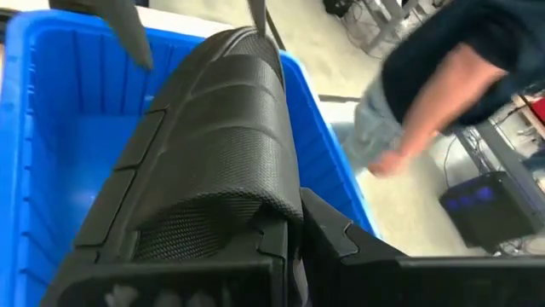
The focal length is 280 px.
- measured depth of the spot at (450, 230): 92in
- measured depth of the spot at (236, 159): 3in
- measured depth of the spot at (127, 191): 3in
- measured depth of the spot at (306, 101): 21in
- measured depth of the spot at (347, 26): 136in
- measured depth of the spot at (512, 178): 89in
- range the spot at (347, 26) to the spot at (236, 159): 152in
- the spot at (38, 184) camera range: 12in
